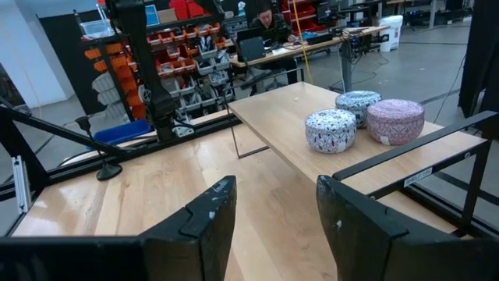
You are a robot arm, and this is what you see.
**which one closer to camera, the round patterned puck @ (x=330, y=123) or the black frame rail @ (x=458, y=215)?**
The round patterned puck.

**Estimate how far the round patterned puck @ (x=330, y=123) lies from the black frame rail @ (x=458, y=215) in the physical scene. Report lengths in cm.**
23.5 cm.

**From this photo, how wide is the round patterned puck @ (x=330, y=123), in cm?**
5.8 cm.

